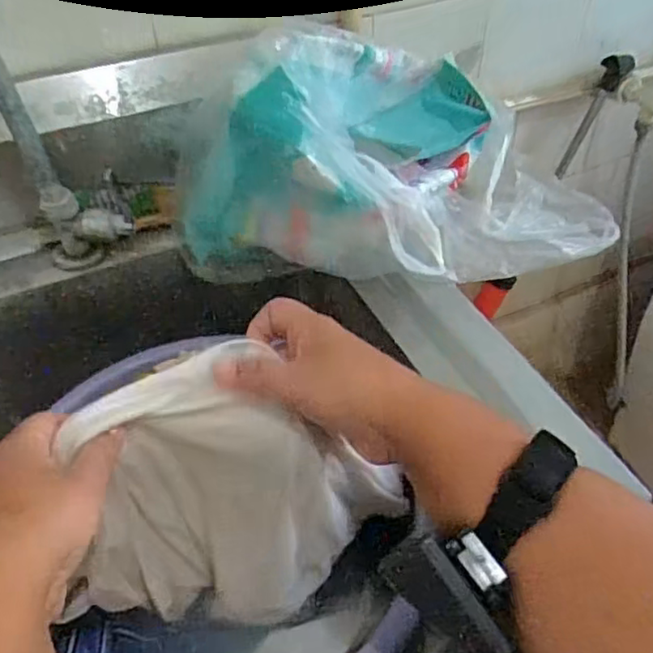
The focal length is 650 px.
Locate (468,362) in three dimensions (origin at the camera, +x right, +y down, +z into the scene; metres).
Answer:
(0.106, 0.027, 0.483)

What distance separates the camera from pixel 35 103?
52.7 cm

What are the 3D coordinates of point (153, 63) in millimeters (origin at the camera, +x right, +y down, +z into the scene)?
(-153, -233, 576)

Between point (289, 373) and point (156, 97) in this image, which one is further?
point (156, 97)

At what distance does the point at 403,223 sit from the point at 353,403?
0.185m

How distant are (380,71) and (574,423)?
1.050 feet

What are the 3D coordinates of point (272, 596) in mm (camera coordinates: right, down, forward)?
(-38, 188, 453)

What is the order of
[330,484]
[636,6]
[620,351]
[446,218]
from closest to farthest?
[330,484] → [446,218] → [636,6] → [620,351]

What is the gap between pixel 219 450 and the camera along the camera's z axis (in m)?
0.401

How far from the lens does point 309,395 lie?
360 millimetres

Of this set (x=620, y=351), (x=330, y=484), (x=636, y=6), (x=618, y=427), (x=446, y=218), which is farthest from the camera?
(x=618, y=427)

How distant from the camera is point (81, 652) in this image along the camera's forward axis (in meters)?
0.434

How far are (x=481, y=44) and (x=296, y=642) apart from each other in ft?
2.125

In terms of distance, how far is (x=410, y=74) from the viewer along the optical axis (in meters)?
0.542

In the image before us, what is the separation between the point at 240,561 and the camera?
44.1 centimetres

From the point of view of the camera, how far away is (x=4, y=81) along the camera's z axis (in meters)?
0.452

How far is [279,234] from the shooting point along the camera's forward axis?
0.534 meters

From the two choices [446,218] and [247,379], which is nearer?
[247,379]

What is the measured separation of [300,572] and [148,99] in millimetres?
419

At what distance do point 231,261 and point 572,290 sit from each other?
2.483 feet

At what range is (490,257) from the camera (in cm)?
55.2

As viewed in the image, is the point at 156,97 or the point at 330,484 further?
the point at 156,97

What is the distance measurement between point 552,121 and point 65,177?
2.067ft
